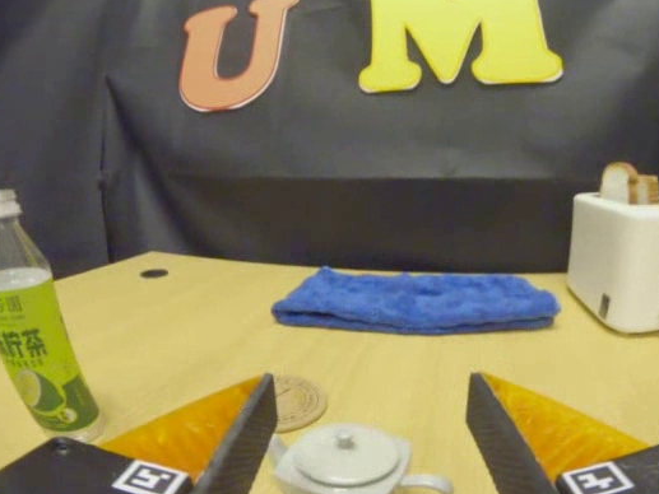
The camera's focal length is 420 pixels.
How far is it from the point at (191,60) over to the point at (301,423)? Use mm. Straight line: 894mm.
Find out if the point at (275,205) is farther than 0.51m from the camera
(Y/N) Y.
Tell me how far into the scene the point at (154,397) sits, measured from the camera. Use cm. 32.2cm.
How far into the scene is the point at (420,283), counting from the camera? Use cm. Its depth is about 53.8cm.
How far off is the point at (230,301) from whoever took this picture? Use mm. That's 590mm.
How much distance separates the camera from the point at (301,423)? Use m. It's roughly 0.288m from the lens.
